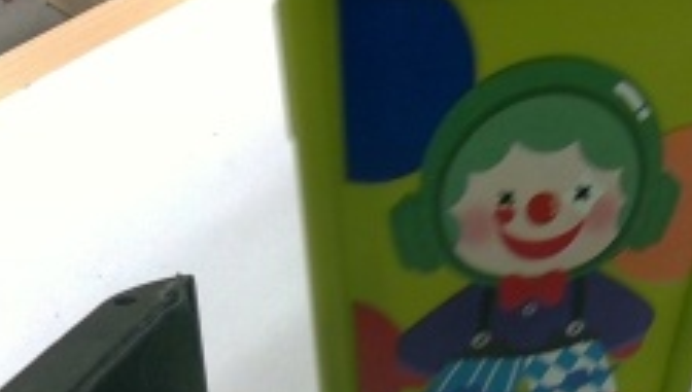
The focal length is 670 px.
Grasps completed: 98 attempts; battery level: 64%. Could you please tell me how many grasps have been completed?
The number of grasps completed is 98 attempts.
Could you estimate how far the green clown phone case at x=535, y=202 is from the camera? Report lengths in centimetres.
Looking through the camera, the green clown phone case at x=535, y=202 is about 11.0 cm away.
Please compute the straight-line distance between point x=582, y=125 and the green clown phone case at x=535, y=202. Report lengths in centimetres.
A straight line from point x=582, y=125 to the green clown phone case at x=535, y=202 would be 1.5 cm long.
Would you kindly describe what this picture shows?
A lime-green object decorated with a smiling clown and coloured circles stands against a white surface with a wood-coloured edge, while part of a dark gripper-like piece shows at the lower left.
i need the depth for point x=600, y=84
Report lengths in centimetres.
The scene depth at point x=600, y=84 is 10.2 cm.
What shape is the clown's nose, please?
The clown's nose is round.
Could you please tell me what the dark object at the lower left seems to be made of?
It seems to be made of dark plastic or a similar hard material.
